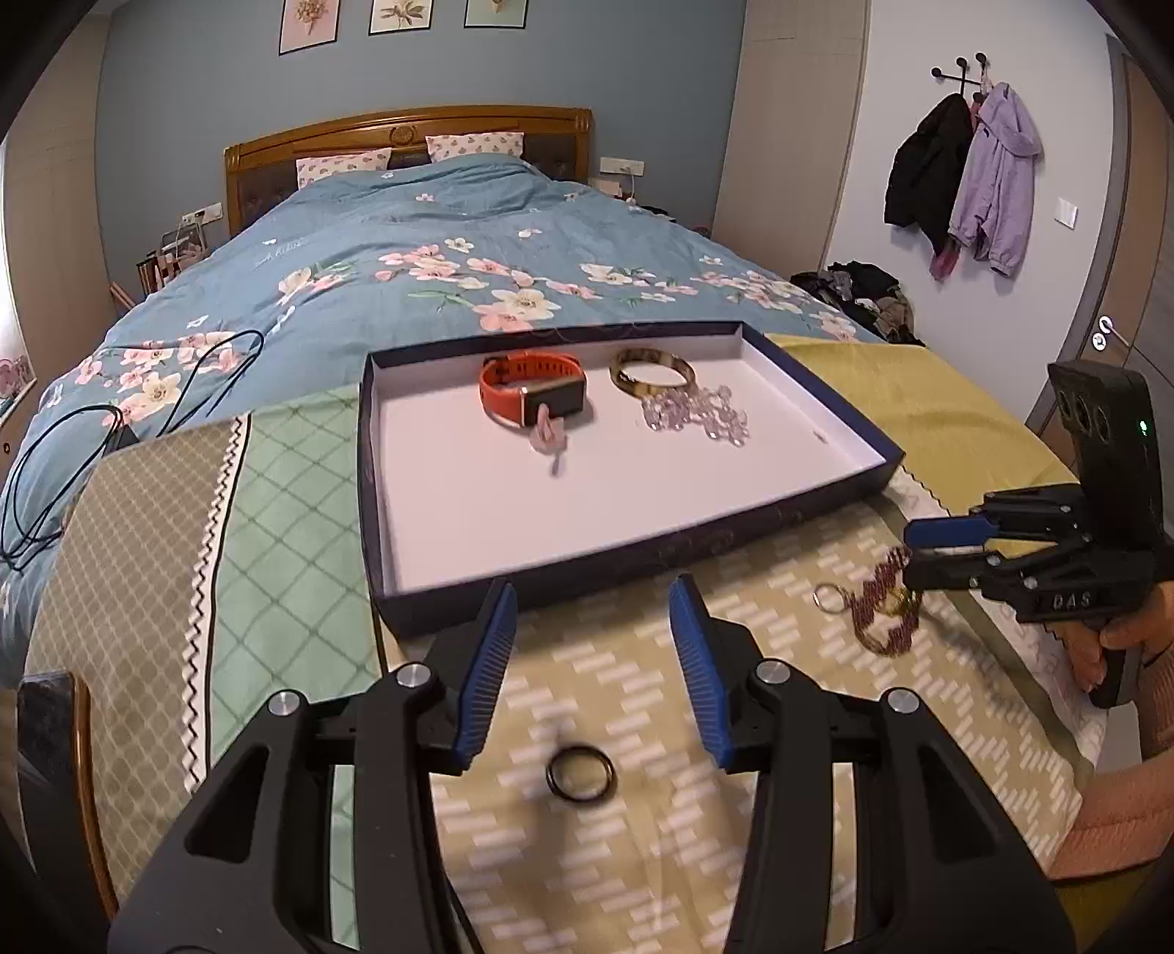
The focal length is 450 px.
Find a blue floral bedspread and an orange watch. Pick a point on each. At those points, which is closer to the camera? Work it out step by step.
Blue floral bedspread: pixel (462, 246), depth ≈ 78.7 cm
Orange watch: pixel (556, 382), depth ≈ 25.7 cm
Depths: 25.7 < 78.7
Closer: orange watch
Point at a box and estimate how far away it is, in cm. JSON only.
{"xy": [462, 505], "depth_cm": 21.3}
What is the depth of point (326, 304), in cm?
49.4
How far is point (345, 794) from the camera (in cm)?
10.5
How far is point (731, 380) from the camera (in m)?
0.340
